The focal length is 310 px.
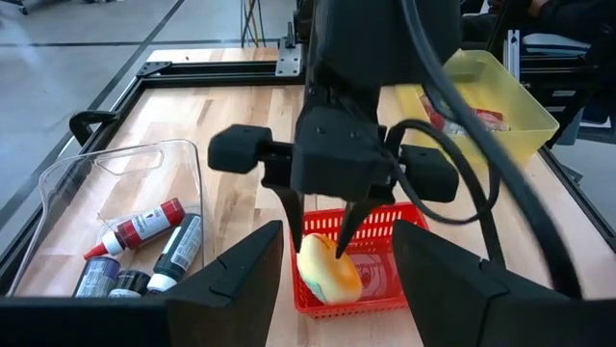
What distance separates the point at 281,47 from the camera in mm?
725

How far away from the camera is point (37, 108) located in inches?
87.01

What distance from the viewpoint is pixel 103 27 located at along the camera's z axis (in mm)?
3152

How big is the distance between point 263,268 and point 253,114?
538mm

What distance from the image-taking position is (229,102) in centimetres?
61.4

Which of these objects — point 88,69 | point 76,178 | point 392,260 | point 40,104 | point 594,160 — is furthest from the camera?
point 88,69

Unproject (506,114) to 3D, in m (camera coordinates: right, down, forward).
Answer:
(0.353, -0.112, 0.557)

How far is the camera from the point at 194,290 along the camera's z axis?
5.9 centimetres

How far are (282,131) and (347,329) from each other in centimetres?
34.0

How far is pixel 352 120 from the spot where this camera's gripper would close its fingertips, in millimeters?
96

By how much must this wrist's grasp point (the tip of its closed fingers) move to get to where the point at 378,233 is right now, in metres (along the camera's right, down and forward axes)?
(0.074, 0.051, 0.275)

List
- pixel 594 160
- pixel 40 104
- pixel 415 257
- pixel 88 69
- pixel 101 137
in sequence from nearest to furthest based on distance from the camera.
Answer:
1. pixel 415 257
2. pixel 101 137
3. pixel 594 160
4. pixel 40 104
5. pixel 88 69

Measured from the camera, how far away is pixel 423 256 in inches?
3.29

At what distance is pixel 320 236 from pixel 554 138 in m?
0.719

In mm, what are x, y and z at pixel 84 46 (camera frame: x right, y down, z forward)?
(-2109, -1205, 2868)

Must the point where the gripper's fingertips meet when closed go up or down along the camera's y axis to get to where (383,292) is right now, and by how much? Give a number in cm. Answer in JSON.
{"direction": "down", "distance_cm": 11.0}

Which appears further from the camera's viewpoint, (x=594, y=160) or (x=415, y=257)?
(x=594, y=160)

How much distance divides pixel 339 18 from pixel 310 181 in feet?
0.269

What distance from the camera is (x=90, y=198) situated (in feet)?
1.486

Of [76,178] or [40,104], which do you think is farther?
[40,104]

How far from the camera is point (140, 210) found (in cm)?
43.6

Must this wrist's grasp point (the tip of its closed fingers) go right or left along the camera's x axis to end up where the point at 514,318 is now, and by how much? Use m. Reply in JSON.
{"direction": "right", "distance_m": 0.025}

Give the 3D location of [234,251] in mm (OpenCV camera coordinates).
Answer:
(-19, 19, 79)

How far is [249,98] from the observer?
2.047 feet

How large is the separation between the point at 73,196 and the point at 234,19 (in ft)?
10.649

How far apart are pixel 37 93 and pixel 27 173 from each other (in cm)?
93.9

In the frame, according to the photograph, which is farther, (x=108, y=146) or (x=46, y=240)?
(x=108, y=146)
